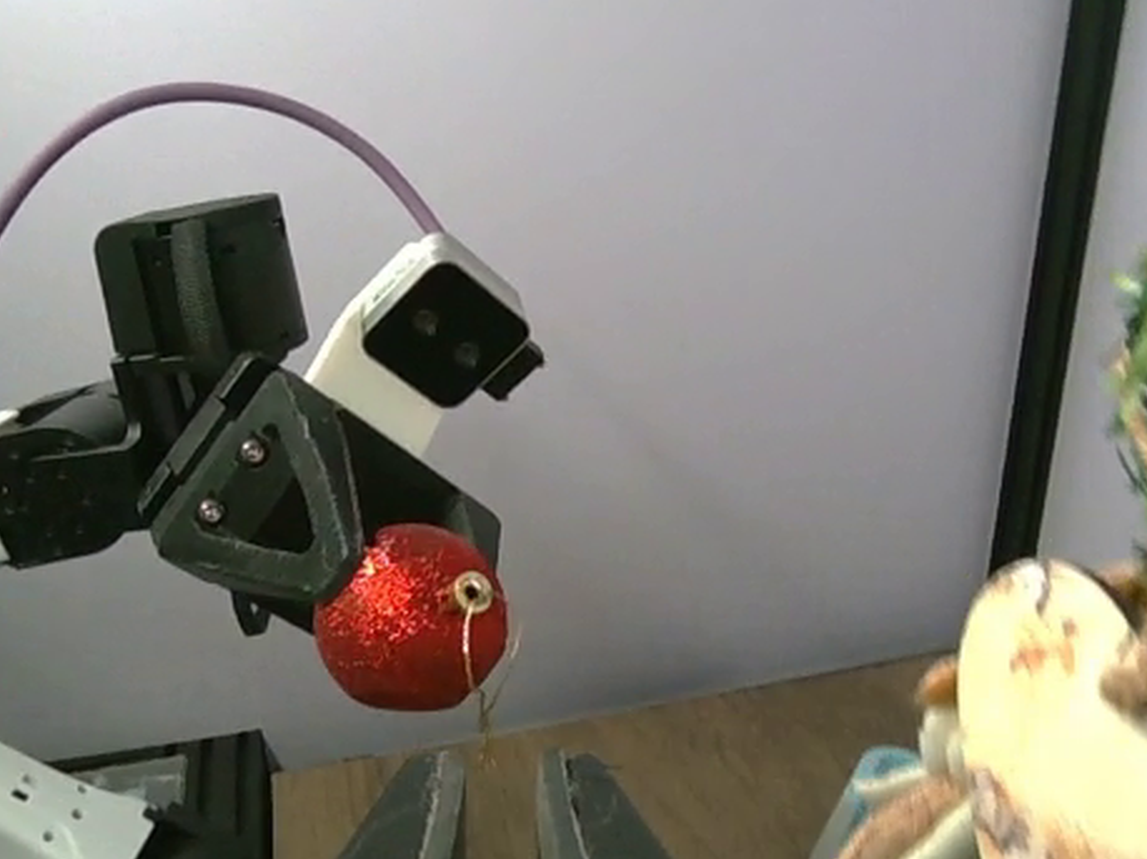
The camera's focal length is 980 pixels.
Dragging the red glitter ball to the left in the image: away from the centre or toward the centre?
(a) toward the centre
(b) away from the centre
b
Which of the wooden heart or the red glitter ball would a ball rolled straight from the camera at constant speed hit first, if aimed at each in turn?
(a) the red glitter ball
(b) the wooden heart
b
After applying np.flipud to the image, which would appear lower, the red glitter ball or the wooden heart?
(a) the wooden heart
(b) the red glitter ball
b
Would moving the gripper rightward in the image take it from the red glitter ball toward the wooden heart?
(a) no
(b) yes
b
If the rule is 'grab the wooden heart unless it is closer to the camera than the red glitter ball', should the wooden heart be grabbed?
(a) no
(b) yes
a
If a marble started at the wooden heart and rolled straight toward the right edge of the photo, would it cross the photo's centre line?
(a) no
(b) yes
a
